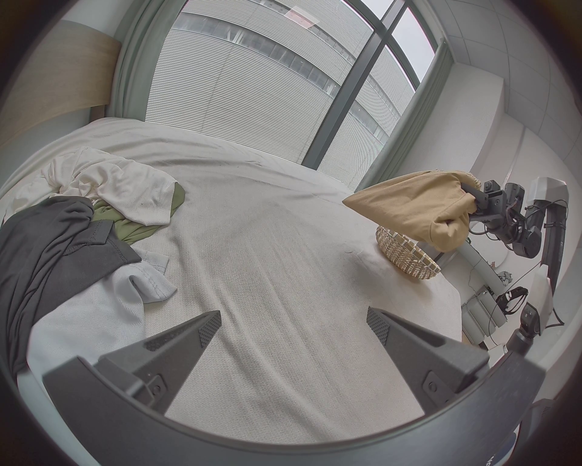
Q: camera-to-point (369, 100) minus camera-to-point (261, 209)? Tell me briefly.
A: From the viewpoint, point (369, 100) is farther than point (261, 209) by approximately 72.7cm.
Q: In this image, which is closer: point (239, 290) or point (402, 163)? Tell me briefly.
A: Measured from the camera, the closer of point (239, 290) and point (402, 163) is point (239, 290).
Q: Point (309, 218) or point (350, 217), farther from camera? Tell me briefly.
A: Looking at point (309, 218) and point (350, 217), the one further back is point (350, 217).
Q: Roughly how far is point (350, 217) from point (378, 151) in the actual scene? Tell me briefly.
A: The 3D distance between point (350, 217) and point (378, 151) comes to 141.3cm.
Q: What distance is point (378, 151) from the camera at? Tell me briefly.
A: Point (378, 151) appears at a camera distance of 150.7cm.
